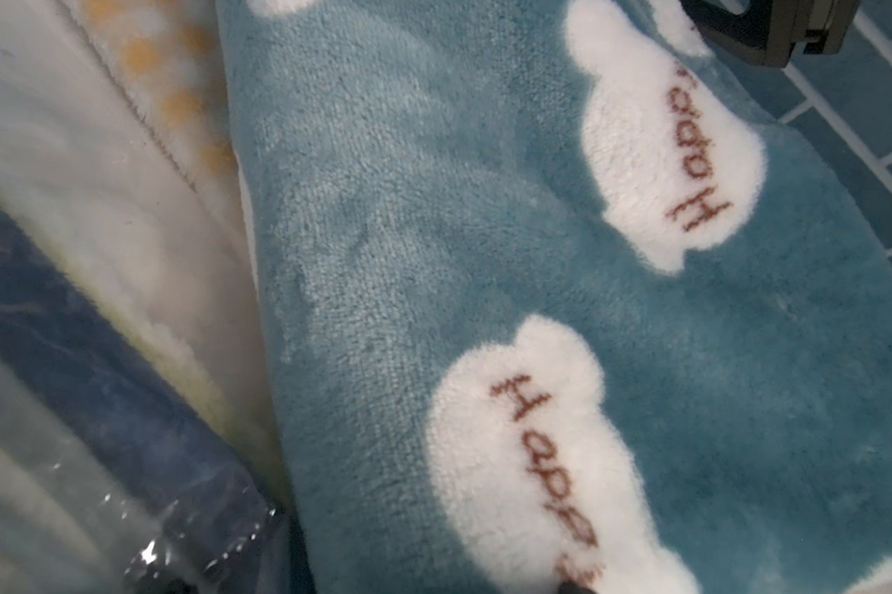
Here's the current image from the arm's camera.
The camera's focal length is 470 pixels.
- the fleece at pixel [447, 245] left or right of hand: Right.
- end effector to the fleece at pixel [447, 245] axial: 4.1 centimetres.
